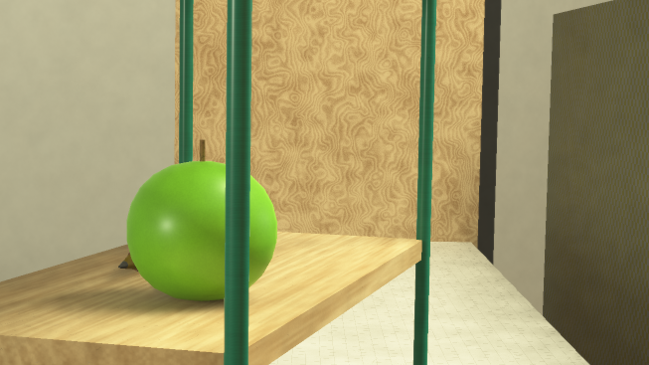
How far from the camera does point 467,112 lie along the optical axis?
2348 millimetres

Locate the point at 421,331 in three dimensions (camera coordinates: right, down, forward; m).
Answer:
(0.064, 0.097, 0.838)

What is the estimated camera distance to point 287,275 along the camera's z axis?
0.676 m

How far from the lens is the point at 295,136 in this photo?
2.347 metres

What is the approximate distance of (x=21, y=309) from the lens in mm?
568

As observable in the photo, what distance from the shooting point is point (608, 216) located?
6.219 ft

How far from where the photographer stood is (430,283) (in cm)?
188.6

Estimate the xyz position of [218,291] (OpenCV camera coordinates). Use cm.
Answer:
(-4.8, 5.0, 58.0)

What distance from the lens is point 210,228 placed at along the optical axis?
565mm

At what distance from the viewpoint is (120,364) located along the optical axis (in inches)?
19.67

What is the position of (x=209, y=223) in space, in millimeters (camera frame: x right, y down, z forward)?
(-51, 18, 565)

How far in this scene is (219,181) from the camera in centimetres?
57.6
